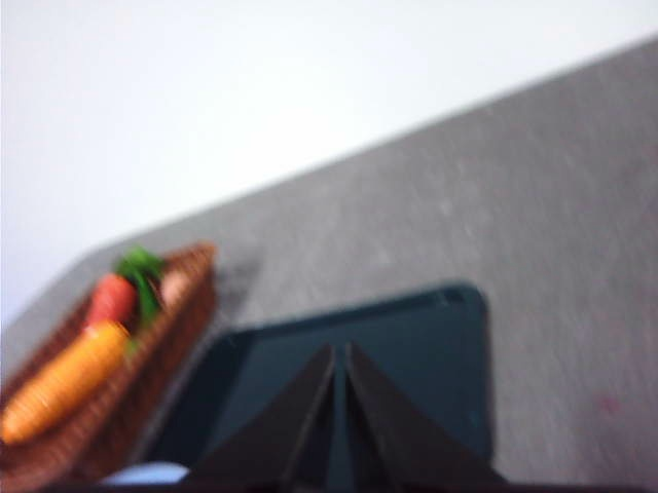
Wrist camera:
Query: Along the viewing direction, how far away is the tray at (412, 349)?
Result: 0.33m
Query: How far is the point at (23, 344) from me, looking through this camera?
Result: 0.73m
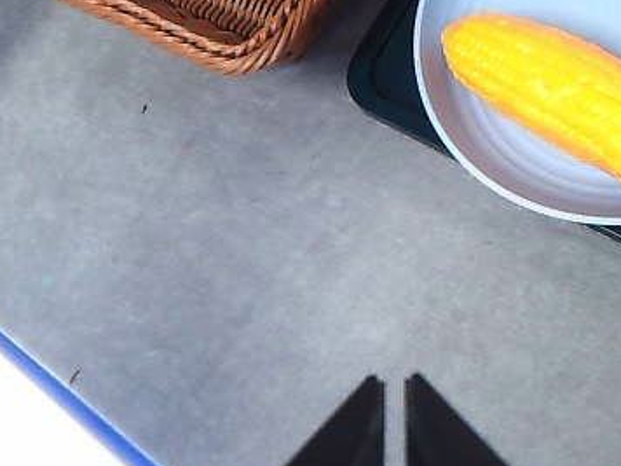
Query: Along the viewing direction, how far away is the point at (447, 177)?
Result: 0.38m
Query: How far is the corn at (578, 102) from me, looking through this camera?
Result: 0.31m
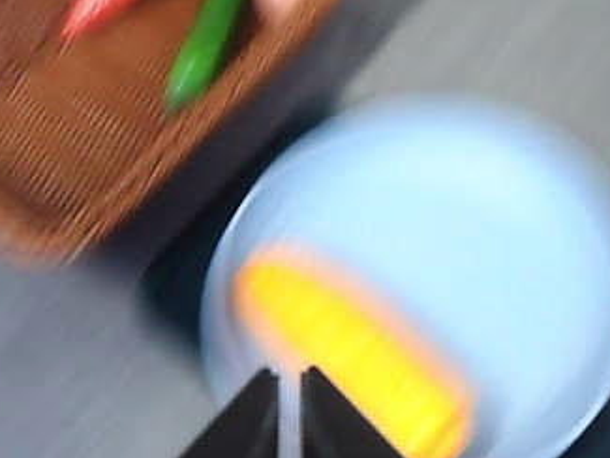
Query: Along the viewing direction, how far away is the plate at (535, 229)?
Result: 0.44m
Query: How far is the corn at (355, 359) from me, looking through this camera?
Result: 0.37m
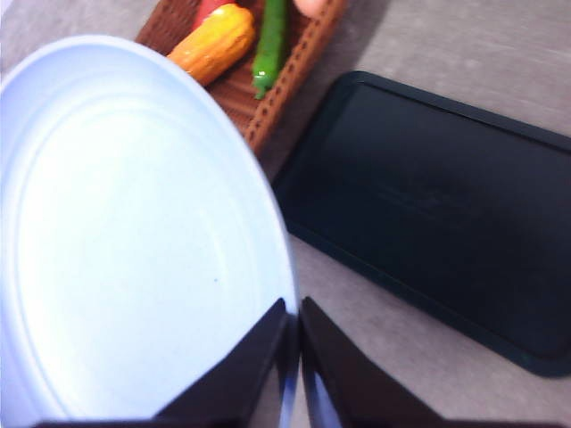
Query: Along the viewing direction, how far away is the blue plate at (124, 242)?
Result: 0.17m
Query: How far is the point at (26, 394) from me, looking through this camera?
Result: 0.19m
